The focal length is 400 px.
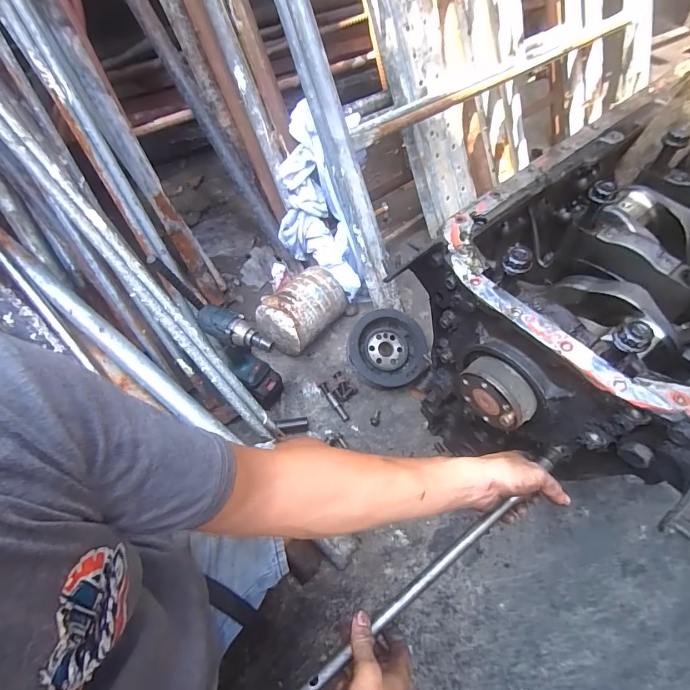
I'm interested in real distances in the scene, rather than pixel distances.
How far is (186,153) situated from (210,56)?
781 mm

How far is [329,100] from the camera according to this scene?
77.3cm

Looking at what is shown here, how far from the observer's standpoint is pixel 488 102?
1073 millimetres

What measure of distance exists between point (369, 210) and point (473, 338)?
0.48m

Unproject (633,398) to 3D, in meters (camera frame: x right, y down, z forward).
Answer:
(0.266, 0.049, 0.372)

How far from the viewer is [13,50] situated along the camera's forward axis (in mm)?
681

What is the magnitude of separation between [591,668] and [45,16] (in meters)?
1.52

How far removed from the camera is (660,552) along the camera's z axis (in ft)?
2.46

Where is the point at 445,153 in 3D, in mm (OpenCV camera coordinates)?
(275, -527, 1095)

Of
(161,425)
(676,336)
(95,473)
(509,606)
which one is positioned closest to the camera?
(95,473)

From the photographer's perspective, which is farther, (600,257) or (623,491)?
(623,491)

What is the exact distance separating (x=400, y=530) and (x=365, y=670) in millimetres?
426

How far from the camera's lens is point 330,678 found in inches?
16.16

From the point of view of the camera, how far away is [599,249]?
507 mm

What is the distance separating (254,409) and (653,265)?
698 mm

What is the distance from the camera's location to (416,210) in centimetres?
140.5

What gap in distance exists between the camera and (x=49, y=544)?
0.21m

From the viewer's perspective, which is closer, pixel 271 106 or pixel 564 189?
pixel 564 189

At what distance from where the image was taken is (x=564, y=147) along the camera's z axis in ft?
1.88

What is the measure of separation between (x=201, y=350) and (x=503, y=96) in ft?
3.33

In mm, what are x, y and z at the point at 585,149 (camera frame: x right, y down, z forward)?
(340, -277, 570)

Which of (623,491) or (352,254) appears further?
(352,254)

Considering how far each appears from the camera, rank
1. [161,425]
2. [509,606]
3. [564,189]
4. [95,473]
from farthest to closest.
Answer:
[509,606] → [564,189] → [161,425] → [95,473]
